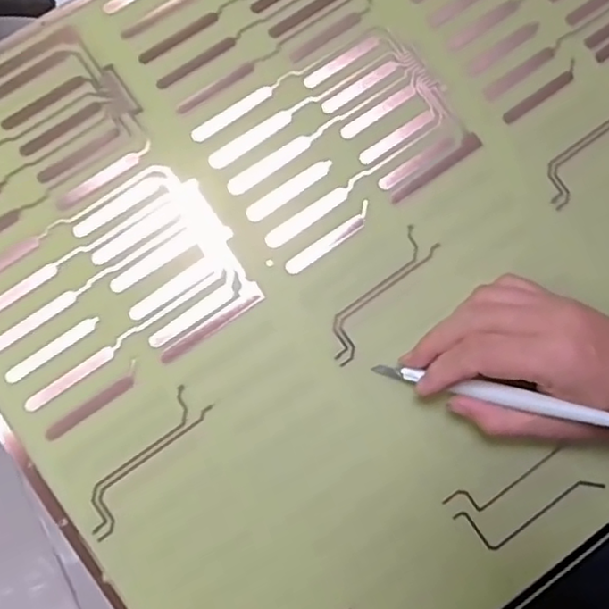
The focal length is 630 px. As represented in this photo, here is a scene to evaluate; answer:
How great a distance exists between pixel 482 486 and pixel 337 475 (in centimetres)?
8.2

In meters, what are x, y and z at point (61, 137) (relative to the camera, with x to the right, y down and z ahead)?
(-0.139, -0.097, 0.370)

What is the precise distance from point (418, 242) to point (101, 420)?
0.204 meters

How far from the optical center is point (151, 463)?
1.167 ft

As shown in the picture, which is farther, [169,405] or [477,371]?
[169,405]

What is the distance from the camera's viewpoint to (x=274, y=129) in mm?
368

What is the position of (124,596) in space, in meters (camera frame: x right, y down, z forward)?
(-0.094, 0.155, 0.350)

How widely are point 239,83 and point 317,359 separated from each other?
169 mm

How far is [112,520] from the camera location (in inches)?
13.95

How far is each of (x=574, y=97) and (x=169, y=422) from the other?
12.07 inches

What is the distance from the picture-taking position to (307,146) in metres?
0.367

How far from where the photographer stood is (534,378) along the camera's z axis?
29.5 cm

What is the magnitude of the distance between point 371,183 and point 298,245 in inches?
2.20

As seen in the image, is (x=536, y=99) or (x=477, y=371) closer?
(x=477, y=371)

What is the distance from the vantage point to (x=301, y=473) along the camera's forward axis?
35.6 cm

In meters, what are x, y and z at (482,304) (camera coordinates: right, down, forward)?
(0.094, -0.001, 0.320)

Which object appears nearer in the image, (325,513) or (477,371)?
(477,371)

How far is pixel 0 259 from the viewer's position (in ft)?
1.193

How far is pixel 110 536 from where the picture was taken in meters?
0.354

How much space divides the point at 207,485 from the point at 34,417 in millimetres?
101

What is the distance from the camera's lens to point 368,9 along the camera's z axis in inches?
14.61
